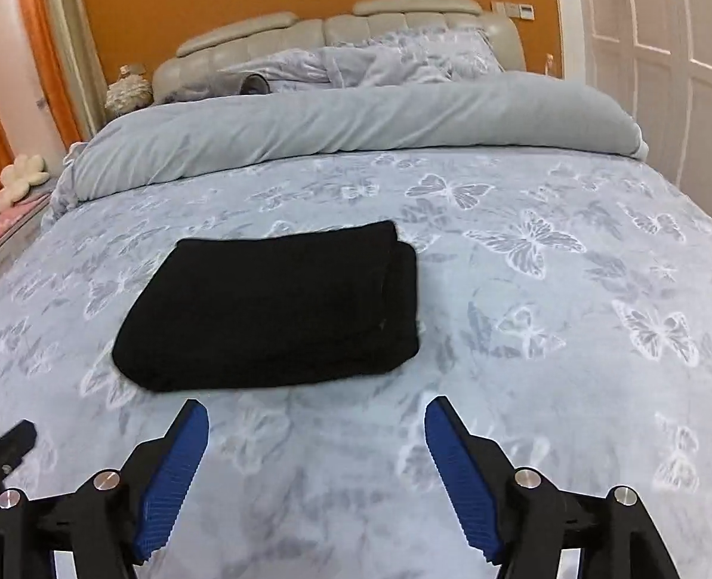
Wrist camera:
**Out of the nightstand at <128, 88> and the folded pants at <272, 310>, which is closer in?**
The folded pants.

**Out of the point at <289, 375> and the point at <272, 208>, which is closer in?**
The point at <289, 375>.

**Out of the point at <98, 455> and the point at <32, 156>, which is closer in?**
The point at <98, 455>.

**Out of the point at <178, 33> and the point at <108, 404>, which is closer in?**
The point at <108, 404>.

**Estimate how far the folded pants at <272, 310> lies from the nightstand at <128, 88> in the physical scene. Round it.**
Approximately 216cm.

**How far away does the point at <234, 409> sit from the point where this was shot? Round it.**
Approximately 30cm.

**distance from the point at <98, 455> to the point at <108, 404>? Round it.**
Approximately 7cm.

